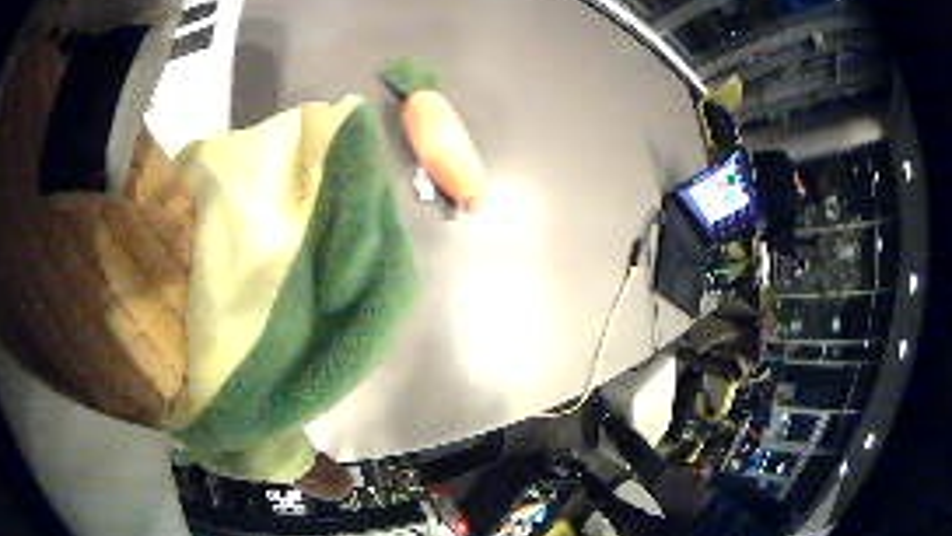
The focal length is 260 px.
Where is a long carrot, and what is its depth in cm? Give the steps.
Position in the image: (439, 134)
Edge pixels: (411, 146), (461, 121)
Apparent size = √((461 − 411)² + (146 − 121)²) = 56 px
Actual size ≈ 6.3 cm
Depth = focal length × actual size / apparent size = 260 × 6.3 / 56 = 29.2 cm
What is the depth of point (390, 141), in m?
0.31
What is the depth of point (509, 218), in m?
0.37
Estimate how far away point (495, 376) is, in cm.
34.2
